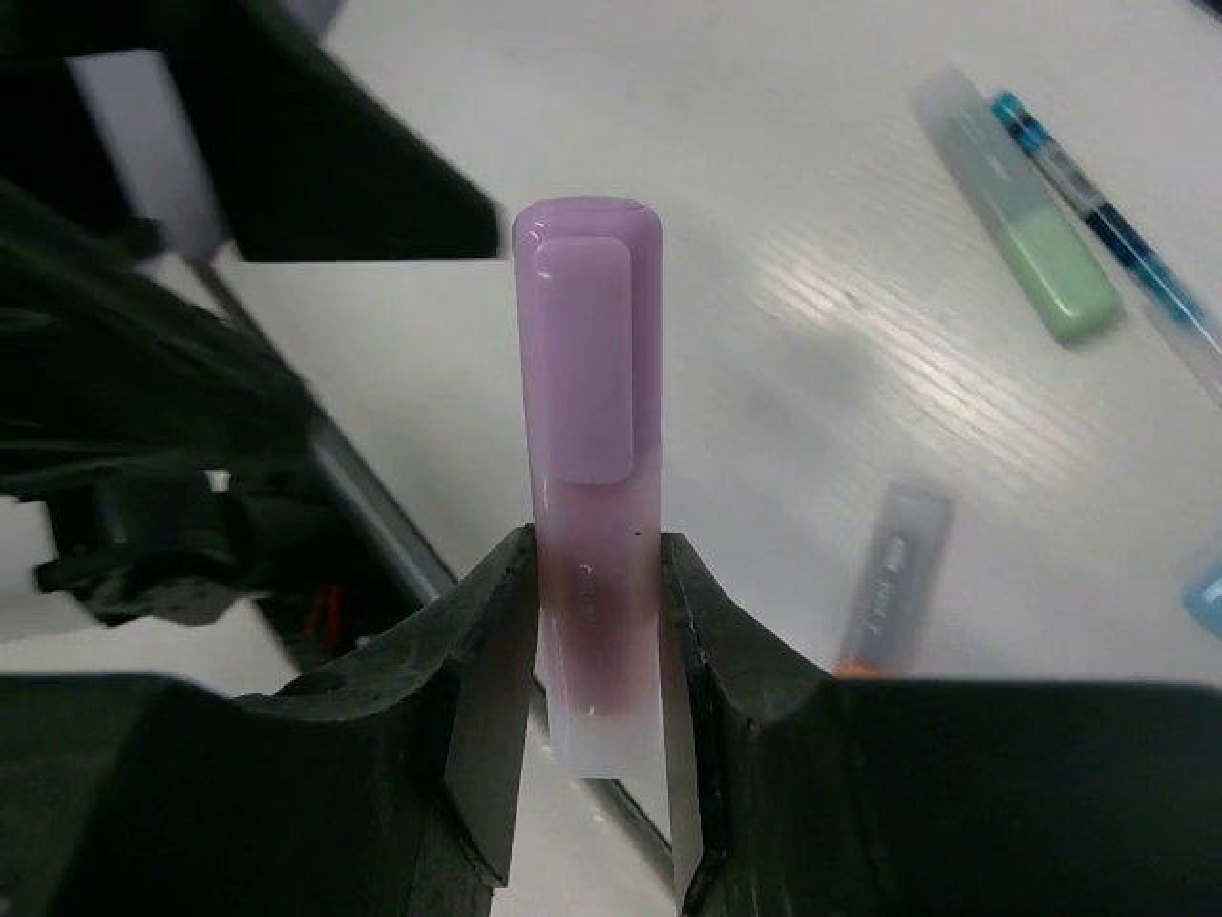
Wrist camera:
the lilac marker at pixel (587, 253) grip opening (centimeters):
2
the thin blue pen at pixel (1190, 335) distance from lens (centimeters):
25
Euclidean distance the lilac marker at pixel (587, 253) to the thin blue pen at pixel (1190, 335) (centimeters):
25
